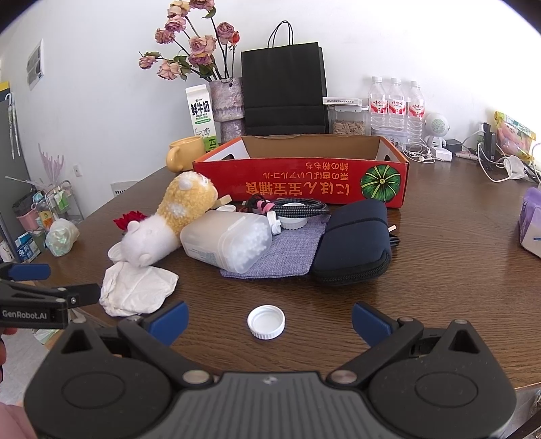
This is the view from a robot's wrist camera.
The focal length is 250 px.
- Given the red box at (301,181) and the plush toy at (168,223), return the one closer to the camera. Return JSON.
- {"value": "plush toy"}
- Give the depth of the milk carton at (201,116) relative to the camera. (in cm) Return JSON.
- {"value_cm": 71.3}
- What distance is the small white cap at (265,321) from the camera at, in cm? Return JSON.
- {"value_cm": 19.6}
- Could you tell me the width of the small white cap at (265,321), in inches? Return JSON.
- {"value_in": 1.2}
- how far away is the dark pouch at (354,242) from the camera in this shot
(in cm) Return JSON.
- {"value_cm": 21.8}
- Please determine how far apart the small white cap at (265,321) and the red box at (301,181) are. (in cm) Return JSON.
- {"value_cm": 22.0}
